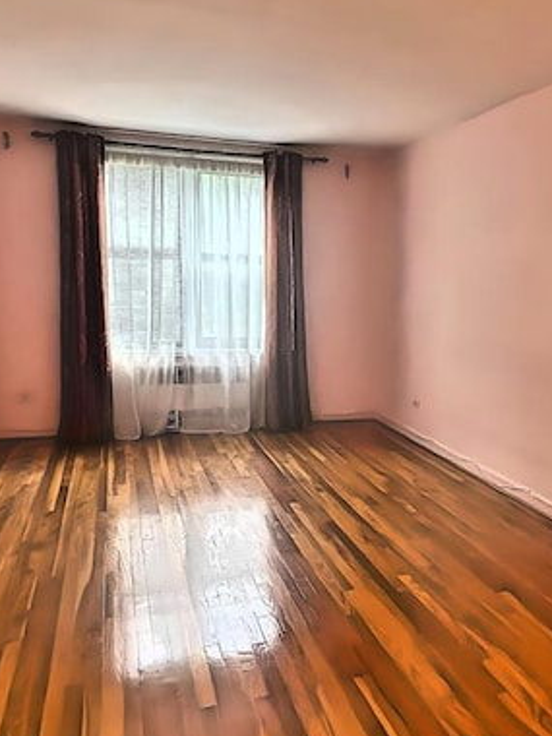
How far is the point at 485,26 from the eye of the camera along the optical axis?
2.68 m

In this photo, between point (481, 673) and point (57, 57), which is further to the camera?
point (57, 57)

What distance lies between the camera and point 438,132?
15.5 feet

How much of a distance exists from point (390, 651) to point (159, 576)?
1.14m

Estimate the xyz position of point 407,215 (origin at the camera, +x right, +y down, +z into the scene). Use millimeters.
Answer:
(1091, -1218, 5325)

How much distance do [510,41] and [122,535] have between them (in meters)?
2.95

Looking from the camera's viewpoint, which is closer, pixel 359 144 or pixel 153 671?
pixel 153 671

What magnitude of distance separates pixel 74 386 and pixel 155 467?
96 centimetres

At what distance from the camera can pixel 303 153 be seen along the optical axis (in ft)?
17.9

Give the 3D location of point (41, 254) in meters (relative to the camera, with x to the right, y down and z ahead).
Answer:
(-1.66, -0.82, 5.22)

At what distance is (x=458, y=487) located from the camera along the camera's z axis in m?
4.06

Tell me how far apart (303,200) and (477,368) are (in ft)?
7.00

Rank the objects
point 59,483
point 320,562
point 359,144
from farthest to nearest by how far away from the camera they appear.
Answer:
point 359,144 → point 59,483 → point 320,562

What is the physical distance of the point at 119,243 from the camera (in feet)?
17.2

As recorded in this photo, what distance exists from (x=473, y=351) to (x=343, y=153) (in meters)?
2.19

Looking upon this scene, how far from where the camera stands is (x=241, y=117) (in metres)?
4.45

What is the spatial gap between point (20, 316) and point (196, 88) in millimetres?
2322

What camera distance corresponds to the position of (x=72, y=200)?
5029 mm

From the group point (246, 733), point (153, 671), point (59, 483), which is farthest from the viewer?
point (59, 483)

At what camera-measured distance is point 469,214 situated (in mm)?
4354

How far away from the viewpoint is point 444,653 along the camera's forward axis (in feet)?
7.38

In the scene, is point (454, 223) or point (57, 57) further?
point (454, 223)

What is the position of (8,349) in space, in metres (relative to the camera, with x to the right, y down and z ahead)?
(-1.90, -0.12, 5.24)
